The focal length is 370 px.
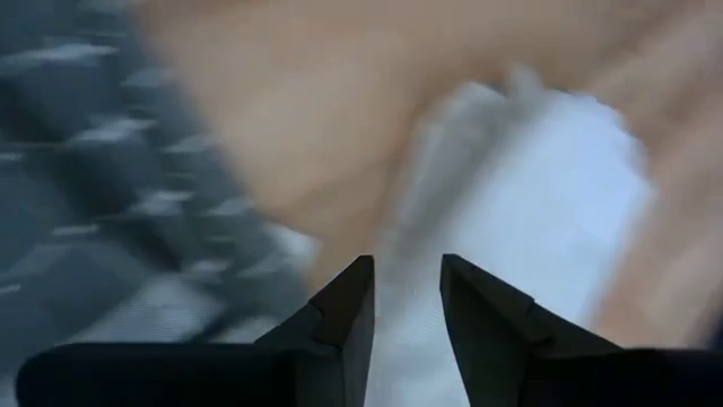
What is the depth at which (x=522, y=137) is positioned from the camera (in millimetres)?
225

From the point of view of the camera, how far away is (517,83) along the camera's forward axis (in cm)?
25.2

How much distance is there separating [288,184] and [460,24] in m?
0.15

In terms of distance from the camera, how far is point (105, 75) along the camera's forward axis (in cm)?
14.4

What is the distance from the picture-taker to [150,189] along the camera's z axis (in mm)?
144

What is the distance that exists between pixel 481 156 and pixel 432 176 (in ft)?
0.11

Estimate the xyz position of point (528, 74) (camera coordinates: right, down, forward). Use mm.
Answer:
(115, -94, 256)

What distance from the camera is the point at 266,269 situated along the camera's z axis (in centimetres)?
17.3

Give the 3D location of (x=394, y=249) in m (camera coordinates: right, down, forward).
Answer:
(0.017, 0.024, 0.211)

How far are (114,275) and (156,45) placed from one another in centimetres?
9.8

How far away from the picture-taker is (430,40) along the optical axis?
0.719ft

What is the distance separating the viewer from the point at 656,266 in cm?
33.3

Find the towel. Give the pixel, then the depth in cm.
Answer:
(542, 192), 22.4 cm

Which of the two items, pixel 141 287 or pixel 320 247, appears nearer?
pixel 141 287

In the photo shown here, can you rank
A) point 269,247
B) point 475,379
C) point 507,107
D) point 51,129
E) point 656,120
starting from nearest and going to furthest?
point 475,379 < point 51,129 < point 269,247 < point 507,107 < point 656,120

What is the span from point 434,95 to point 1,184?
7.88 inches

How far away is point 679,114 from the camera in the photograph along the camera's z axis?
345 millimetres

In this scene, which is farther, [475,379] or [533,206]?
[533,206]
